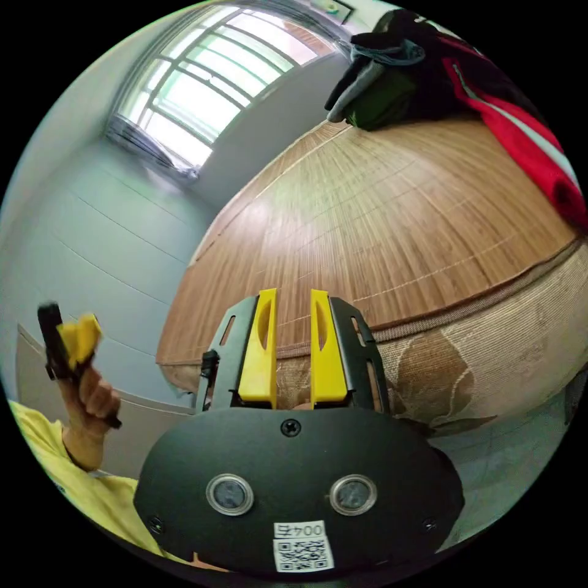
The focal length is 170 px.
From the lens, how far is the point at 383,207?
0.205m

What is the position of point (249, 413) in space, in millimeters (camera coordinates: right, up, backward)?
(-14, -38, -49)

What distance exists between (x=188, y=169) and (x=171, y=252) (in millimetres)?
1454

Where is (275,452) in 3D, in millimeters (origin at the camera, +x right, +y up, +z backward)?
(-4, -45, -39)

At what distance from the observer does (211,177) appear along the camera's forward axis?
7.007 feet

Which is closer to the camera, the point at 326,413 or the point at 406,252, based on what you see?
the point at 326,413

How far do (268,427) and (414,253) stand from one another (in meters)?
0.197

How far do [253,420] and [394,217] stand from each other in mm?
250

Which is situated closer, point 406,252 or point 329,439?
point 329,439

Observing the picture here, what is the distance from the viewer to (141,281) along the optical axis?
4.871ft

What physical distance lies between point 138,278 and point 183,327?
61.14 inches

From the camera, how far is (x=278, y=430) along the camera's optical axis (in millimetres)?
44

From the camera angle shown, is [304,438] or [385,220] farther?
[385,220]

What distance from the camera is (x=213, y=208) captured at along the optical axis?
2620 mm

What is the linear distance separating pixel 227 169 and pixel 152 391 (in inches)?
119.53

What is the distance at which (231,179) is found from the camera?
217.1 centimetres

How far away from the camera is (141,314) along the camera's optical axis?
1416 millimetres

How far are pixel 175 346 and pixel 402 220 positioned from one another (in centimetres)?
82.9

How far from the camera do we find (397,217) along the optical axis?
0.181 meters

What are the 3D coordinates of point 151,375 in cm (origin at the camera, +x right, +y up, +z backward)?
(-143.4, -78.3, -130.9)

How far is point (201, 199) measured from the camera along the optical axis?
2447mm
